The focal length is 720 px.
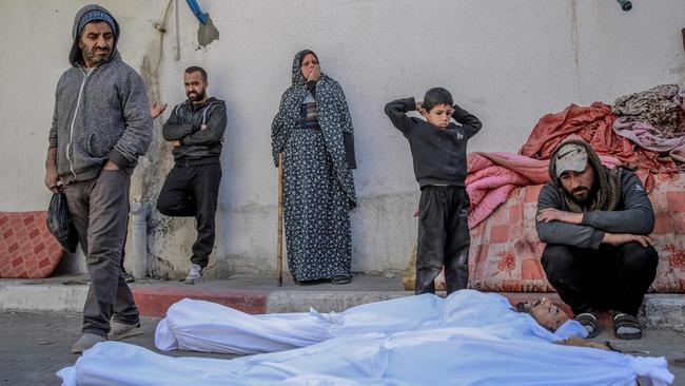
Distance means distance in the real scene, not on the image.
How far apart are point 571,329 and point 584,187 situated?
3.61ft

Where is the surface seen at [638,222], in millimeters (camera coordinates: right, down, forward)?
(1623, 159, 3955)

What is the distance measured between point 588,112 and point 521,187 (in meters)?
0.80

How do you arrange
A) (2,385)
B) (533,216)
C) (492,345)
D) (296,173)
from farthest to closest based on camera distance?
(296,173) → (533,216) → (2,385) → (492,345)

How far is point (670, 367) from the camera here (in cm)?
333

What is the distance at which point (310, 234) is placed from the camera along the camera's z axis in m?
5.79

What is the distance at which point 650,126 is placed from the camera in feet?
16.6

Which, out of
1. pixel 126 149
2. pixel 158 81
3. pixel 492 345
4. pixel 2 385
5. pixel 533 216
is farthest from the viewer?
pixel 158 81

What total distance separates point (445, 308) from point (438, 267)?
1255 mm

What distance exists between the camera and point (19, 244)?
719 cm

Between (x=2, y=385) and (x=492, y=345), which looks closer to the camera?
(x=492, y=345)

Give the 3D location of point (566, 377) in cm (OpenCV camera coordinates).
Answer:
(78, 64, 250)

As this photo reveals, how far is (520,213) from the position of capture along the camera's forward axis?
5.06m

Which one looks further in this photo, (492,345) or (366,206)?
(366,206)

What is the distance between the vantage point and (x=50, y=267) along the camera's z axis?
696 cm

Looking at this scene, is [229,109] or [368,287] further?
[229,109]

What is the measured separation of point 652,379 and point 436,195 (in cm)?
232

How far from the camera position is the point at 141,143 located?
415 centimetres

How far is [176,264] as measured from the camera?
6797 mm

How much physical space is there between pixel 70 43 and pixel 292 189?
318 centimetres

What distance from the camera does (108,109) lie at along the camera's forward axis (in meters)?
4.15

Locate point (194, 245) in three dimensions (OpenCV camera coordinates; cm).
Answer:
(-126, 44, 614)

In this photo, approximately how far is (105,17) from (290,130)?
6.96 ft
